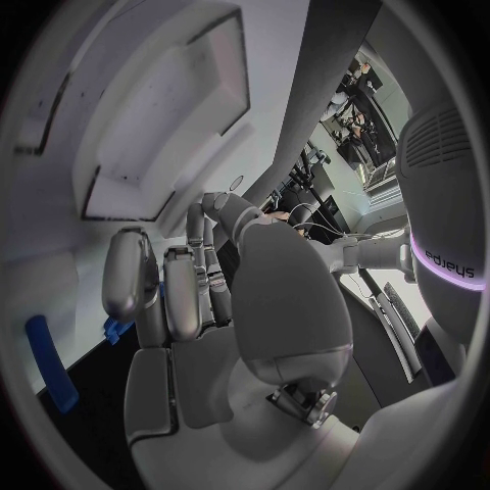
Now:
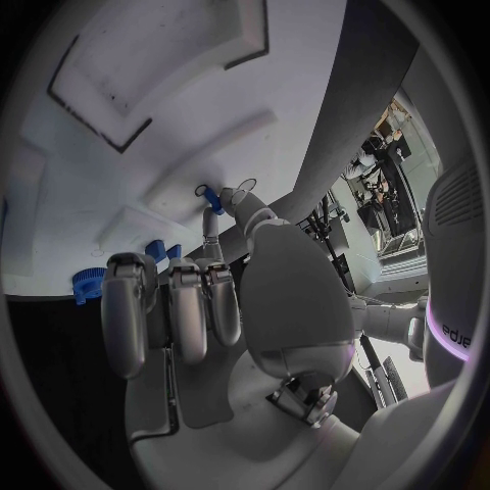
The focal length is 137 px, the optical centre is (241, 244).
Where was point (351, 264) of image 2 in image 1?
[340, 203]
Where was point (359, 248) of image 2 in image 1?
[345, 185]
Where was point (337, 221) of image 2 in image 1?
[318, 165]
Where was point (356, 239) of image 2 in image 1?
[340, 177]
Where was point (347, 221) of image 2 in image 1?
[328, 162]
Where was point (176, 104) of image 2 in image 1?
[177, 158]
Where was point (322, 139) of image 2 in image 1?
[292, 115]
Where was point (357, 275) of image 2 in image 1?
[347, 211]
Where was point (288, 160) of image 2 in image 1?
[266, 146]
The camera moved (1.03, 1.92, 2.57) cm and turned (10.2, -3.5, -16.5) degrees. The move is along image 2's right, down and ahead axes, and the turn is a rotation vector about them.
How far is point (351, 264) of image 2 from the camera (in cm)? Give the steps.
Match in image 1: (340, 203)
Lens distortion: too large to triangulate
Estimated depth ≈ 247.3 cm
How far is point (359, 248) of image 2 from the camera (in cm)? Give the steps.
Match in image 1: (345, 185)
Lens distortion: too large to triangulate
Estimated depth ≈ 238.9 cm
